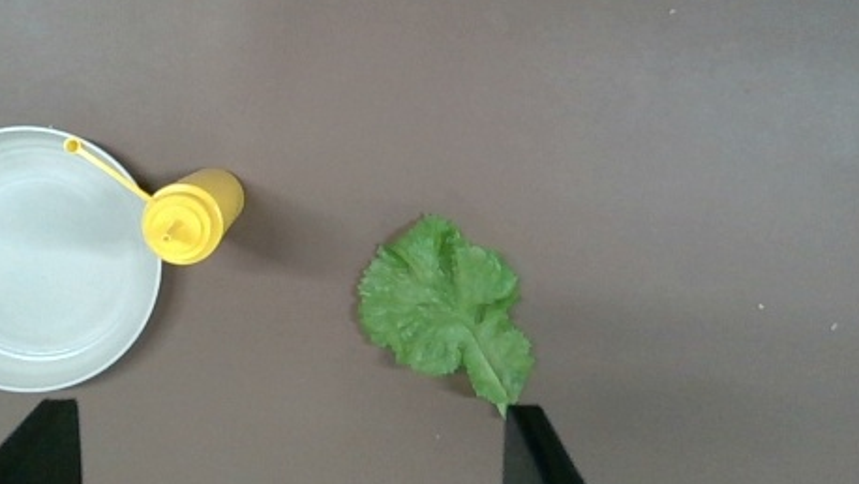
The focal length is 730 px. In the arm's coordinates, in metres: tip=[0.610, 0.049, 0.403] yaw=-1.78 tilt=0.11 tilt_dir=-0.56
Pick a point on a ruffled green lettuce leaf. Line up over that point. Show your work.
Ruffled green lettuce leaf: at (447, 306)
Going straight down, the gripper lands at: (308, 225)
Offset right in the image: about 0.106 m
Offset up in the image: about -0.064 m
Image right, in the arm's axes = (cos(yaw), sin(yaw)) = (cos(-1.78), sin(-1.78)) = (-0.208, -0.978)
Image up, in the arm's axes = (-sin(yaw), cos(yaw)) = (0.978, -0.208)
Move = offset right * image right + offset up * image up = 0.106 * (-0.208, -0.978) + (-0.064) * (0.978, -0.208) = (-0.085, -0.090) m
Goal = tip + move = (0.610, 0.049) + (-0.085, -0.090) = (0.525, -0.041) m
Length of the move = sqrt((-0.085)^2 + (-0.090)^2) = 0.124 m
Lined up to begin with (within 0.02 m)? 0.124 >= 0.02, so no
